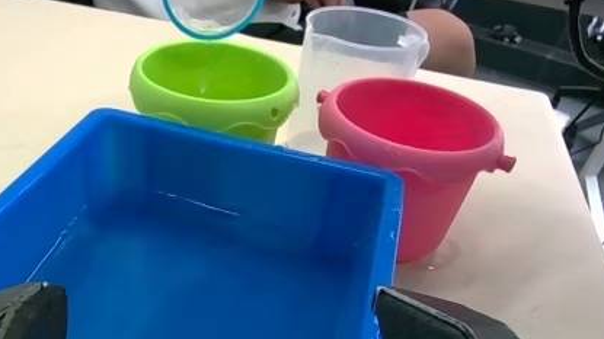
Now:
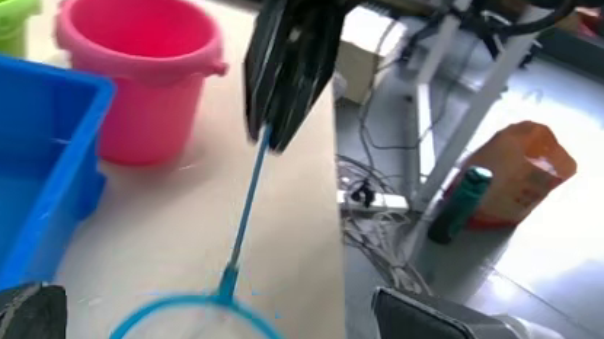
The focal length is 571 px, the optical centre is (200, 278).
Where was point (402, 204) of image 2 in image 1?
hidden
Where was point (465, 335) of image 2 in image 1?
on the gripper
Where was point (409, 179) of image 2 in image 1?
hidden
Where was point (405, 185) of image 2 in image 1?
hidden
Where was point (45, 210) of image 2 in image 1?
hidden
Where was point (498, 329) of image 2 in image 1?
on the gripper
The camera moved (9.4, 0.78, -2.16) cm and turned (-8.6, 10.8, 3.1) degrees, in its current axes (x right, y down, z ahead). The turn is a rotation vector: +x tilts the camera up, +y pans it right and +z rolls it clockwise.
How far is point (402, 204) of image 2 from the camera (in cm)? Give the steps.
In image 1: hidden, so can't triangulate
Depth: about 135.3 cm
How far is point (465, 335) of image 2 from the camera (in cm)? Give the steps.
In image 1: it moves with the camera, so can't triangulate
Depth: about 7.1 cm
